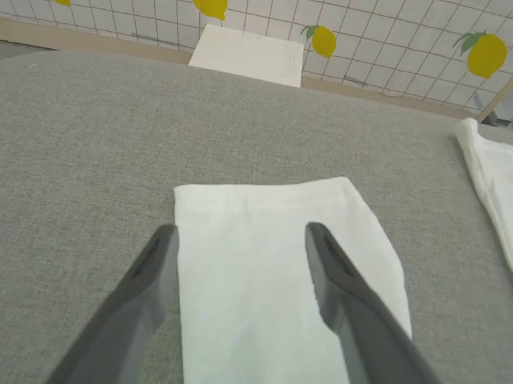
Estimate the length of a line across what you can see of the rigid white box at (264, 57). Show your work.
True size ≈ 22.3 cm
Edge pixels: (197, 44), (302, 65)
Size in the image = √((302 − 197)² + (65 − 44)²) = 107 px
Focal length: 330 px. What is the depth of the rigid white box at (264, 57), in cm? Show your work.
Distance = focal length × true size / size in the image = 330 × 22.3 / 107 = 68.8 cm
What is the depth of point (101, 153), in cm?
21.6
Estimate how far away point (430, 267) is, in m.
0.183
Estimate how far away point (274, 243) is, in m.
0.184
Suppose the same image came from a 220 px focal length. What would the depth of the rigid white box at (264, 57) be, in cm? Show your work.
Distance = focal length × true size / size in the image = 220 × 22.3 / 107 = 45.9 cm
